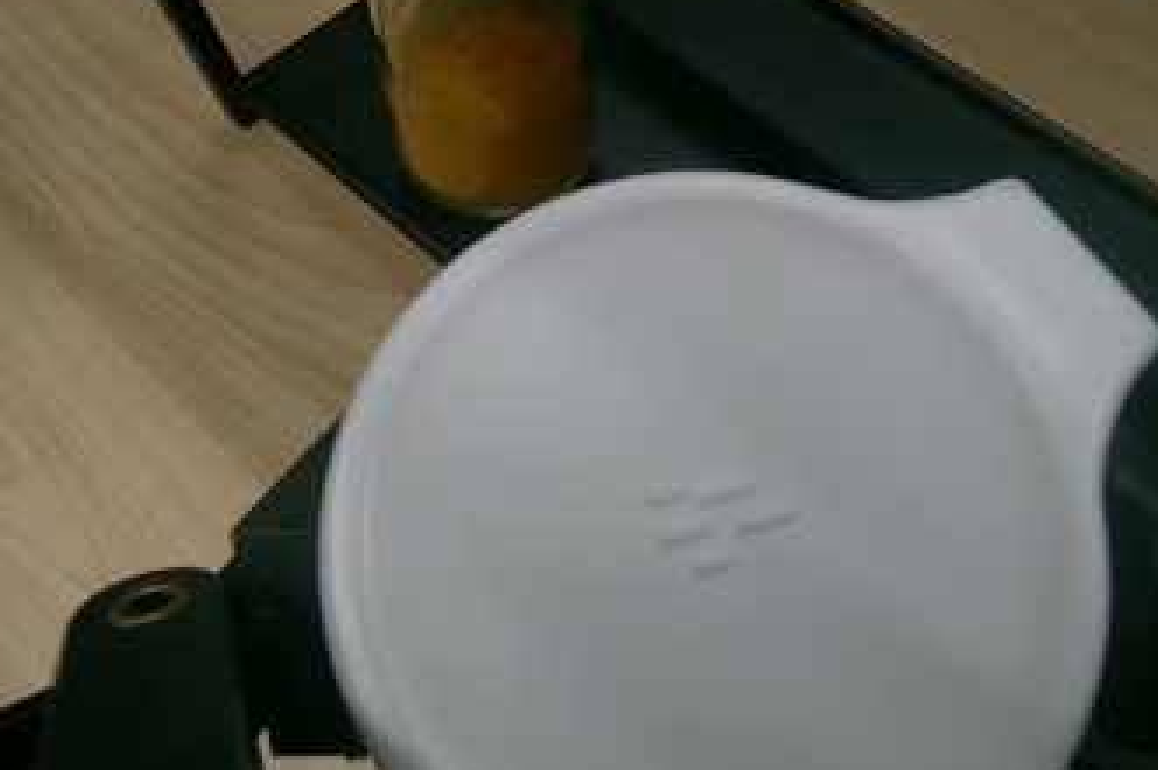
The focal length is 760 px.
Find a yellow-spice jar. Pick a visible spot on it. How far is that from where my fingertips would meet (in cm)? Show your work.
Where the fingertips would meet: at (688, 415), depth: about 11.2 cm
Yellow-spice jar: at (477, 12), depth: about 18.3 cm
Ahead = object depth - fingertip depth = 18.3 - 11.2 = 7.1 cm
Right of the fingertips: about -4.5 cm
Down from the fingertips: about -9.3 cm
Distance = sqrt(ahead^2 + right^2 + down^2) = sqrt(7.1^2 + (-4.5)^2 + (-9.3)^2) = 12.5 cm
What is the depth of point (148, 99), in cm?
28.6
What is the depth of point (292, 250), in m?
0.263
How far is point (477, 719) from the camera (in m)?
0.061
